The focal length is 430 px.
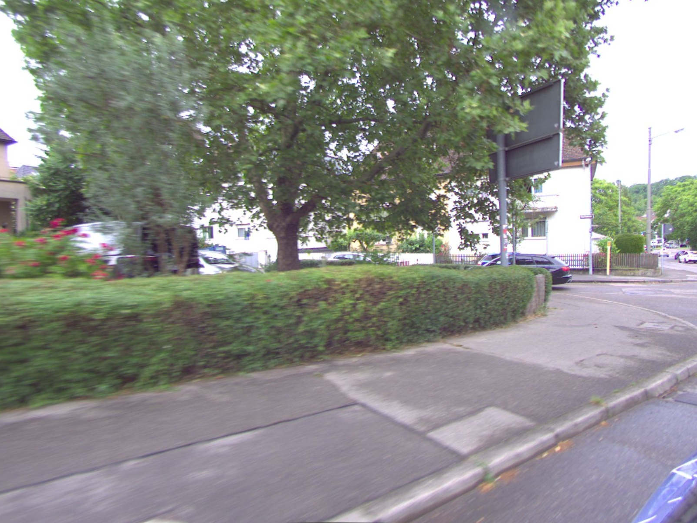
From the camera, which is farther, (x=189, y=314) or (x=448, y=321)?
(x=448, y=321)

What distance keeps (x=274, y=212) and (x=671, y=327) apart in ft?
30.5

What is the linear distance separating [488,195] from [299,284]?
361 inches

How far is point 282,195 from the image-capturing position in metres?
10.2

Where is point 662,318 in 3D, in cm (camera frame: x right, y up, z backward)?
(701, -122, -983)

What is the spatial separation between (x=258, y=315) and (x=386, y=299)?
187cm

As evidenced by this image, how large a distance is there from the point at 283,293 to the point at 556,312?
7910 mm

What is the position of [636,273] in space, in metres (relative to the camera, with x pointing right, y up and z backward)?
(15.40, -0.61, -23.46)

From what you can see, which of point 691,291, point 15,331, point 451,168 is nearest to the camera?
point 15,331

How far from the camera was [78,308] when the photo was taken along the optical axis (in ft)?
12.1

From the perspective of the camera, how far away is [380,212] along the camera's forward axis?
15475 mm

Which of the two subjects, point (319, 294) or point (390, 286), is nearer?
point (319, 294)

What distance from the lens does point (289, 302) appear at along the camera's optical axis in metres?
4.92

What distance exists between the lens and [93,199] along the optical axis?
19.7 ft

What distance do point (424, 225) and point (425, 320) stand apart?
534cm

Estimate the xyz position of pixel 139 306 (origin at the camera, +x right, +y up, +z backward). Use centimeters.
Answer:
(-195, -40, -400)

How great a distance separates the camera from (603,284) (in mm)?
19322

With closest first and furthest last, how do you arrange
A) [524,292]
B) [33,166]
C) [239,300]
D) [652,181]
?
[239,300] → [524,292] → [33,166] → [652,181]

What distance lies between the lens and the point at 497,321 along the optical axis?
8158 mm

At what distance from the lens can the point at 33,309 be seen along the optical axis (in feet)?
11.4

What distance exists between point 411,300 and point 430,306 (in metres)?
0.48

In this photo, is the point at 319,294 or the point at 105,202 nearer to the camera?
the point at 319,294

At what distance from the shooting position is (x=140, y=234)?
270 inches
